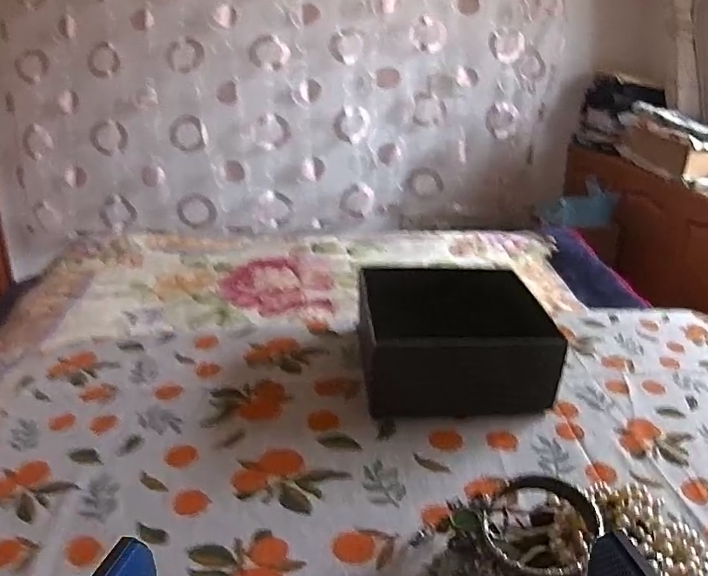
<question>Of the spot at pixel (289, 224) and the spot at pixel (694, 328), which one is farther from the camera?</question>
<answer>the spot at pixel (289, 224)</answer>
<question>Give a pixel on a floral bedspread, and its distance along the optical axis in m. Not visible? Then just say 'none'.</question>
<answer>(217, 284), 1.21 meters</answer>
<question>Judge whether the open black box lies more than 0.2 meters away from the camera. Not visible? Then just say 'none'.</question>
<answer>yes</answer>
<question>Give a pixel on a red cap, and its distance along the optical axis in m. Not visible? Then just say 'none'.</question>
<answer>none</answer>
